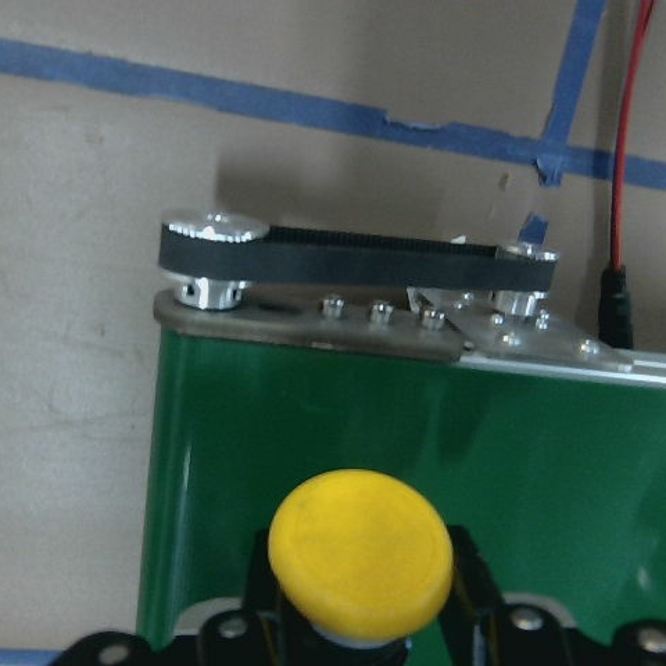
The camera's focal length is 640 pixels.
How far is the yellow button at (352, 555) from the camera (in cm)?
13.6
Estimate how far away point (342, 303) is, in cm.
17.5
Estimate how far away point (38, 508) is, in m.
0.25
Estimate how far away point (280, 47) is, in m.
0.21
